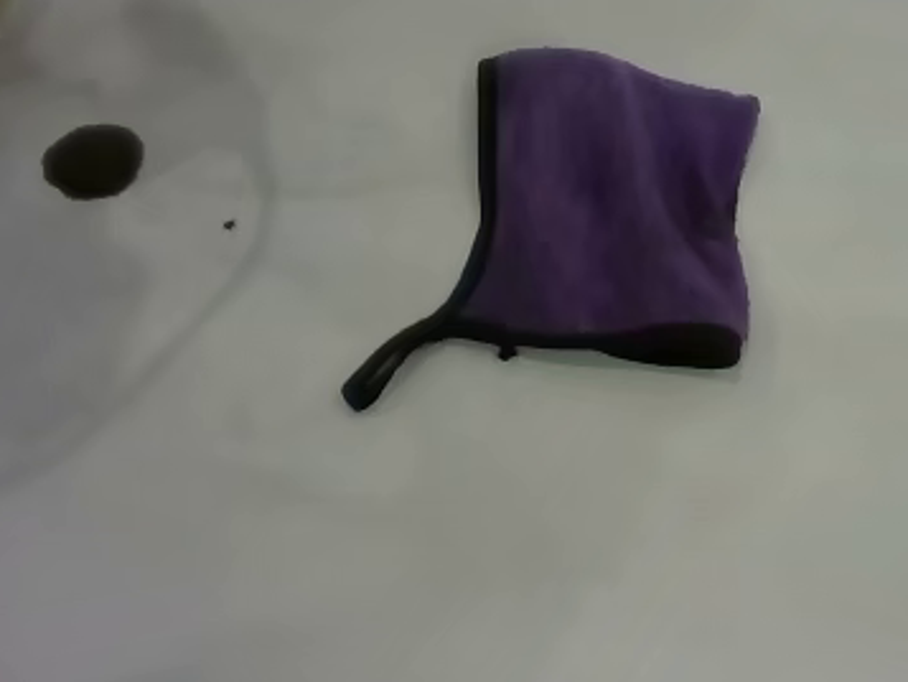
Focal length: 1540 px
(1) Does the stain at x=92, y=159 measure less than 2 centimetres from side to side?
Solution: no
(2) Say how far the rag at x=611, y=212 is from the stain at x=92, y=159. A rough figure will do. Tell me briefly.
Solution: It comes to 20 centimetres.
